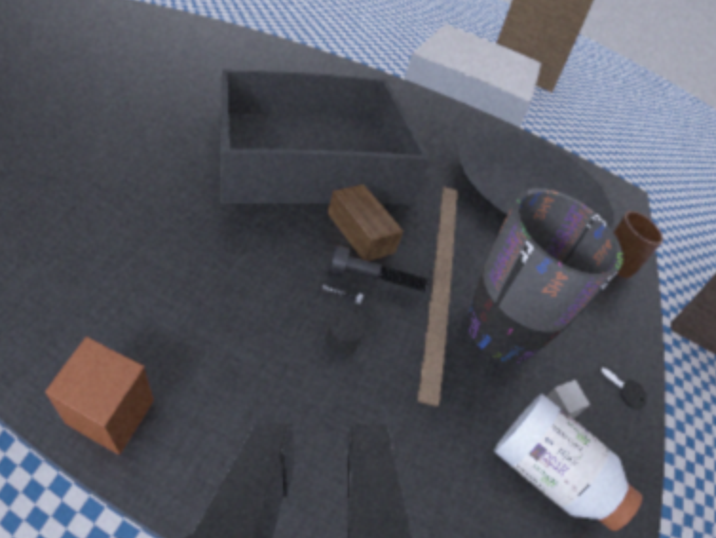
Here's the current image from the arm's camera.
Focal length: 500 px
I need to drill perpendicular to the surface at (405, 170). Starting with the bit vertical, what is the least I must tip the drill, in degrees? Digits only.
90
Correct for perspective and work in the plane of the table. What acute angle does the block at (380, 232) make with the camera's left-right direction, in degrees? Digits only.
59
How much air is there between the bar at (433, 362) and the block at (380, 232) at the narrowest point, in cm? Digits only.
3.5
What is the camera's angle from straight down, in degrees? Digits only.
44
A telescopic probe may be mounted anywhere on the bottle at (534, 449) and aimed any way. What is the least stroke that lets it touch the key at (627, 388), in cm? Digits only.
8.3
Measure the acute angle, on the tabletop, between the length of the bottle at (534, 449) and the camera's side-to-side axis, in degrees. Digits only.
42
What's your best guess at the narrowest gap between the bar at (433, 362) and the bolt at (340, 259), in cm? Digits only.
0.8
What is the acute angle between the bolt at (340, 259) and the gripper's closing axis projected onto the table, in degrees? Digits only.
10
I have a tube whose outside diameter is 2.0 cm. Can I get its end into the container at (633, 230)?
yes
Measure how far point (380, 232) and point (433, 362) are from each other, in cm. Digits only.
10.9
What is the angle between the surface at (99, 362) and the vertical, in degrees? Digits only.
90
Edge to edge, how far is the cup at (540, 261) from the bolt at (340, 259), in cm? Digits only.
3.6
